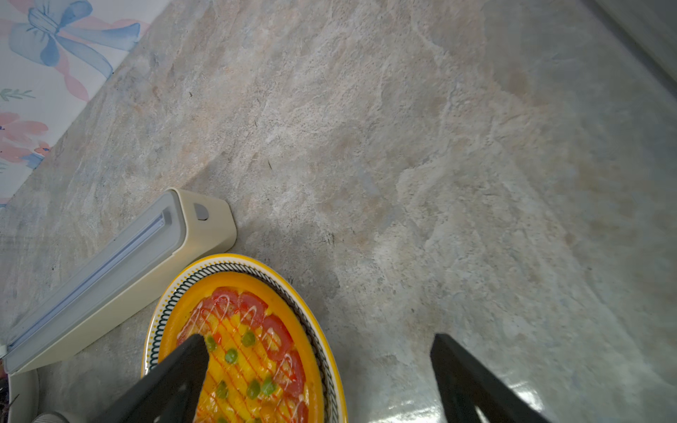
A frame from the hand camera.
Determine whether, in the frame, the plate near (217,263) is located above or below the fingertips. above
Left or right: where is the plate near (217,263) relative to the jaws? left
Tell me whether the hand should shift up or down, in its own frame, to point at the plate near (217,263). down
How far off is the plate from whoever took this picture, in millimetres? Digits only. 208
